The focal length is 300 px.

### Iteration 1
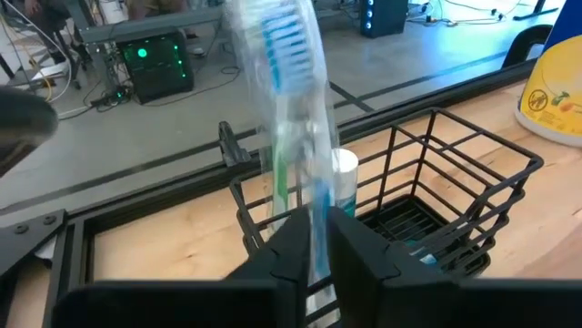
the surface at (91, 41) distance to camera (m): 2.3

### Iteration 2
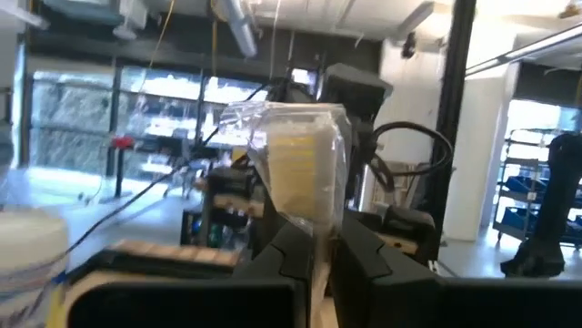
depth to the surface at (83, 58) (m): 4.4

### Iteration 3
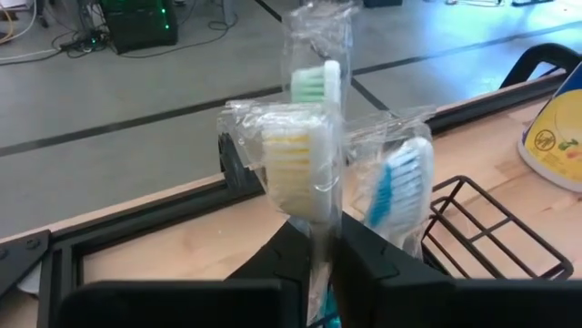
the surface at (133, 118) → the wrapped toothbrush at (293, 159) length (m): 2.0

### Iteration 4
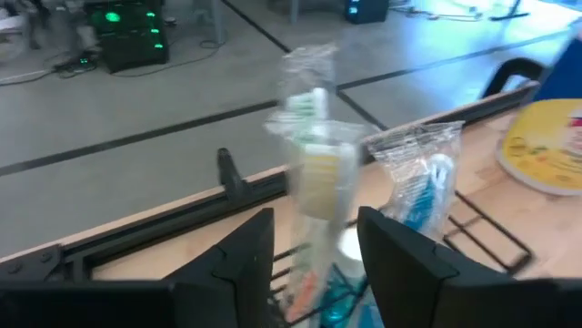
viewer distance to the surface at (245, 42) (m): 2.9

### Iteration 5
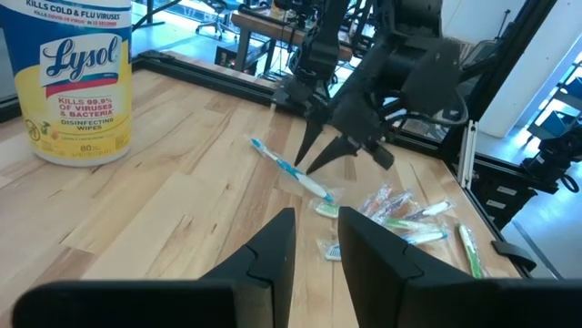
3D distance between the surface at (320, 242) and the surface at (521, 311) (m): 0.3
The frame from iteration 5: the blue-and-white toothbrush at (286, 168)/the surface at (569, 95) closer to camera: blue-and-white toothbrush at (286, 168)
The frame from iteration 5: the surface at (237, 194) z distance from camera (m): 0.4

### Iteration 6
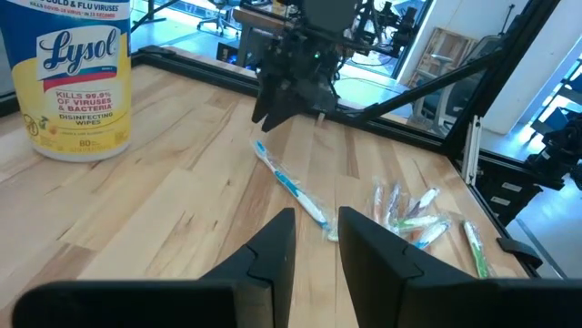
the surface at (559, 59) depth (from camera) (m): 3.5
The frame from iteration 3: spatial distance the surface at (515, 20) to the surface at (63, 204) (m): 4.4
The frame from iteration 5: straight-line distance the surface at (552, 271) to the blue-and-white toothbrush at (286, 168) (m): 2.4
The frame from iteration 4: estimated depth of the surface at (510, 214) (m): 0.3
